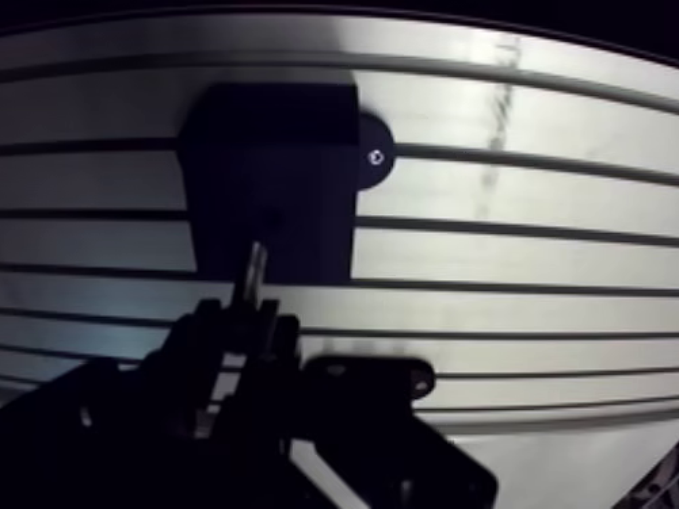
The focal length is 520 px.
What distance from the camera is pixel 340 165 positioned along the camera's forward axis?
0.683ft

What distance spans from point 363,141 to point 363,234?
0.229 ft

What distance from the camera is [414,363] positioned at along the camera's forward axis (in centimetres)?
39.4

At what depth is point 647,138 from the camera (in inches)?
10.57

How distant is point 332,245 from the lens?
234mm

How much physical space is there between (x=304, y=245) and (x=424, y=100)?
10.1cm

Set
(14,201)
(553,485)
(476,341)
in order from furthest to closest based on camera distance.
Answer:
(553,485)
(476,341)
(14,201)

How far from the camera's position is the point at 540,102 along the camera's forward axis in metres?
0.259

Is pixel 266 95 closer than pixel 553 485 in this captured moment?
Yes

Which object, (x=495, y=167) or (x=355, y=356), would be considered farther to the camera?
(x=355, y=356)

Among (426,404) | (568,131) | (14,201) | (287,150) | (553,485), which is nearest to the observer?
(287,150)

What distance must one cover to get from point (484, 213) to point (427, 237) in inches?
1.52

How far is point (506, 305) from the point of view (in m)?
0.358

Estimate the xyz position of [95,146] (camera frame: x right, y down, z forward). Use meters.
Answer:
(-0.145, -0.065, 0.281)

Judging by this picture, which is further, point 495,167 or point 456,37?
point 495,167

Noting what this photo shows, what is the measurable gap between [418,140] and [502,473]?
0.397 meters

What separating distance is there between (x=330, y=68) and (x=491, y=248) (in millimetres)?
154

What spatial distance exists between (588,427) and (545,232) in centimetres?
26.1

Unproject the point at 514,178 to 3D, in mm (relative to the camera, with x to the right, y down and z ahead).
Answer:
(102, -45, 290)

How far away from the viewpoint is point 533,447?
0.471 metres

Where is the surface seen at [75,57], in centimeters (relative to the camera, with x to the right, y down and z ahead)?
(-14.2, -10.8, 24.1)

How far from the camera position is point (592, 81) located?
0.840 feet

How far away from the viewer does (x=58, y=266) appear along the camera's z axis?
342mm
